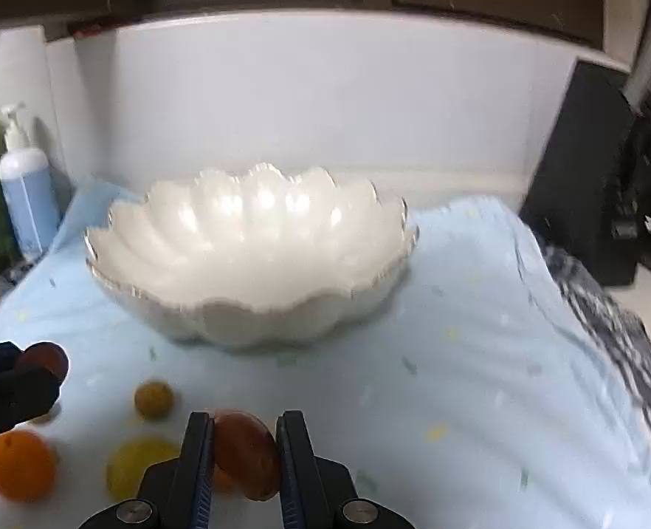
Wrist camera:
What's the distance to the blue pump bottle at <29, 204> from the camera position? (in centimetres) The distance between the lens and the blue pump bottle at <29, 204> is 41.9 centimetres.
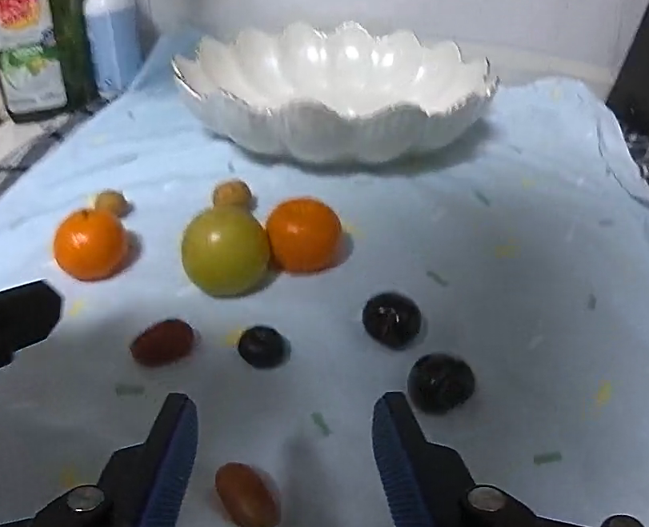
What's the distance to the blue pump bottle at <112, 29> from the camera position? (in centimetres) The distance between the lens and the blue pump bottle at <112, 29> is 46.4 centimetres.
